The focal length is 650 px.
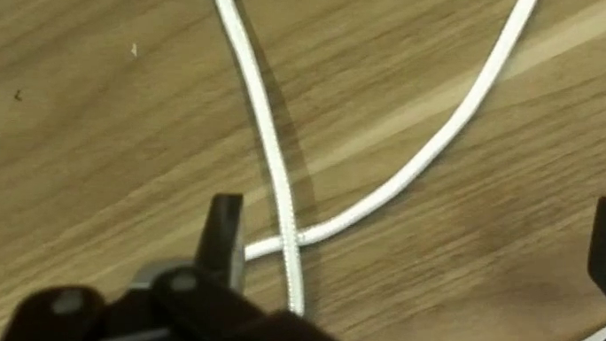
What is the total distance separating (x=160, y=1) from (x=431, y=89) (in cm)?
11.1

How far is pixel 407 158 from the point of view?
26.5cm

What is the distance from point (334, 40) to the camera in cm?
25.1

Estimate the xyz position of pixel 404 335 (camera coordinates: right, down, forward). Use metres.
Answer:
(0.044, 0.071, 0.286)

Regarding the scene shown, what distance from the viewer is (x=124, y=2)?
24.4 centimetres

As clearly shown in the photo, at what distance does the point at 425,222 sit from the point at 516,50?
79mm

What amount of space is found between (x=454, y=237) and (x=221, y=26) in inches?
5.10

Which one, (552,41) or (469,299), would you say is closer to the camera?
(552,41)

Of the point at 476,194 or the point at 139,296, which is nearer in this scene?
the point at 139,296

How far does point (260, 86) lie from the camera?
0.25 metres

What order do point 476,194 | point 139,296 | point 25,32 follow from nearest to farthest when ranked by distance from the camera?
point 139,296 → point 25,32 → point 476,194

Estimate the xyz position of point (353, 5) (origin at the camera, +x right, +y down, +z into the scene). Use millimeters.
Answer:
(20, -64, 247)

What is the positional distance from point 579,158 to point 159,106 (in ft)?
0.56

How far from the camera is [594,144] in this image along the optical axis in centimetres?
26.7

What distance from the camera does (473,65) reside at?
0.839 ft

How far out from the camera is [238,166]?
262 mm

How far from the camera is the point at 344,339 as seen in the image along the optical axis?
286 millimetres
